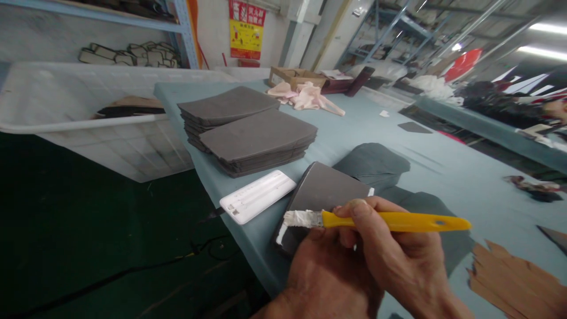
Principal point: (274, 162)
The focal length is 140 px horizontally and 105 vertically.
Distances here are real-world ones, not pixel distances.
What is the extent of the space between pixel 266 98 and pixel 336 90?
0.742 m

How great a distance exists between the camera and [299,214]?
0.619 feet

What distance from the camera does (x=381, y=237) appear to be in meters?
0.118

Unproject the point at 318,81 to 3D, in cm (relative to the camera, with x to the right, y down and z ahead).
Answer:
(23.6, -57.3, 75.2)

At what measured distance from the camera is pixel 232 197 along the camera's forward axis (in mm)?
244

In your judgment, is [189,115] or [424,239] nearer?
[424,239]

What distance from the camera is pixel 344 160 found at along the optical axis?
1.161 ft

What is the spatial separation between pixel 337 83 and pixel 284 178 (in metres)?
0.938

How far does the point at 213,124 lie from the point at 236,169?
0.395 feet

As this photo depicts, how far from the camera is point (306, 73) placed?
2.766 feet

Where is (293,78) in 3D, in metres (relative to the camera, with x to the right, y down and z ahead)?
(0.088, -0.525, 0.671)

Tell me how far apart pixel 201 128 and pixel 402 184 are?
1.836ft

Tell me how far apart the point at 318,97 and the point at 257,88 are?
37.2cm

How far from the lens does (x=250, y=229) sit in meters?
0.242

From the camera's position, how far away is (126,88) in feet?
3.031

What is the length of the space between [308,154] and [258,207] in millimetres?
256

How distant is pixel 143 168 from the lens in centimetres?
83.6

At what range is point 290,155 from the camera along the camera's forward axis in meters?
0.341

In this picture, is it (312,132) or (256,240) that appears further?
(312,132)

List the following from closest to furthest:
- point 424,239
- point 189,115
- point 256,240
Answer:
point 424,239
point 256,240
point 189,115

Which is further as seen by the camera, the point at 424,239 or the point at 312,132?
the point at 312,132

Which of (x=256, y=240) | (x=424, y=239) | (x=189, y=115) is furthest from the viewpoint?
(x=189, y=115)

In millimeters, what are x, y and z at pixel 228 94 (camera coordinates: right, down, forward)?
(-108, -210, 331)
